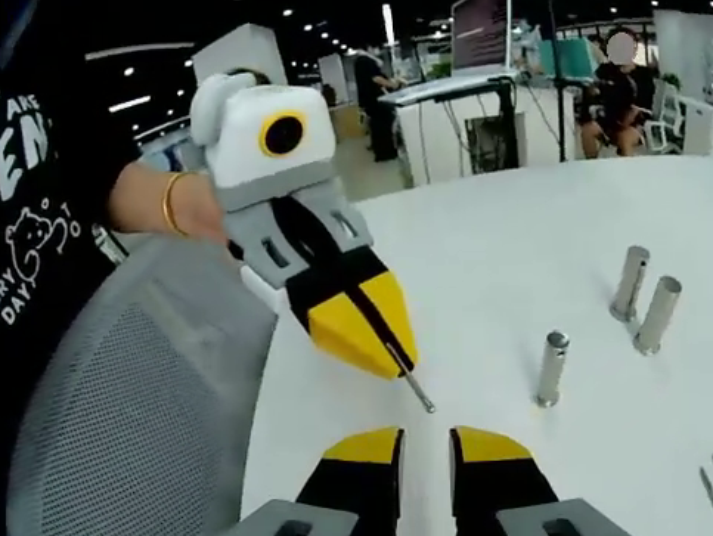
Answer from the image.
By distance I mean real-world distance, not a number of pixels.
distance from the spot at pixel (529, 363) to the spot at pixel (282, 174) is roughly 21.1 centimetres
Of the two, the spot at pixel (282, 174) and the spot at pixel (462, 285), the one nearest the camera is the spot at pixel (282, 174).
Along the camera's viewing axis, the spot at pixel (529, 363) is 19.7 centimetres out.
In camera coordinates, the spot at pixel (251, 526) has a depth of 4.7 centimetres.
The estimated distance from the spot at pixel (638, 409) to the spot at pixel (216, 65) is 462.3 centimetres.
